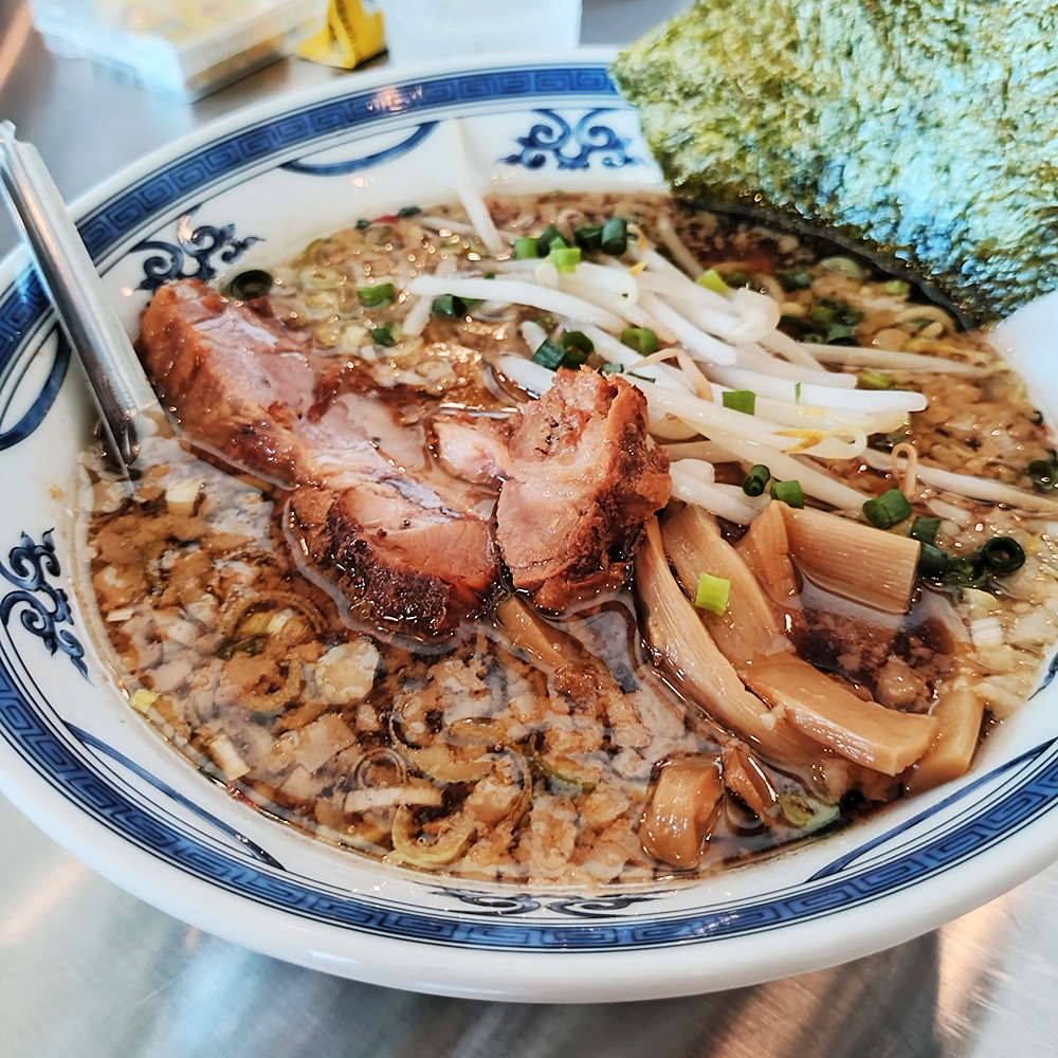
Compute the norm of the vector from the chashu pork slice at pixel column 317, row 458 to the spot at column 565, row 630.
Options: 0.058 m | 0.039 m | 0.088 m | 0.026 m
0.058 m
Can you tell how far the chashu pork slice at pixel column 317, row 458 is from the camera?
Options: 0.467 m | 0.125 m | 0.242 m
0.242 m
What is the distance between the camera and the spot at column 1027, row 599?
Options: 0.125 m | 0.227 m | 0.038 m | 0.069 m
0.227 m
